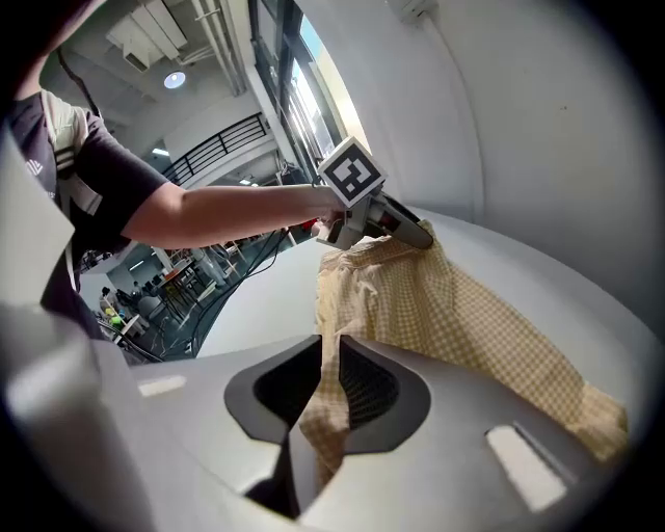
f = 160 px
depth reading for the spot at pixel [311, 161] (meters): 2.453
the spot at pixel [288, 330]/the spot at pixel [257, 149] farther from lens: spot at pixel [257, 149]
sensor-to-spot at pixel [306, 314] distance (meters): 0.244
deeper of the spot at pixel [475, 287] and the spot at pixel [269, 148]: spot at pixel [269, 148]
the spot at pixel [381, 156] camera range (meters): 0.474
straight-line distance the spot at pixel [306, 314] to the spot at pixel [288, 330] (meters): 0.038
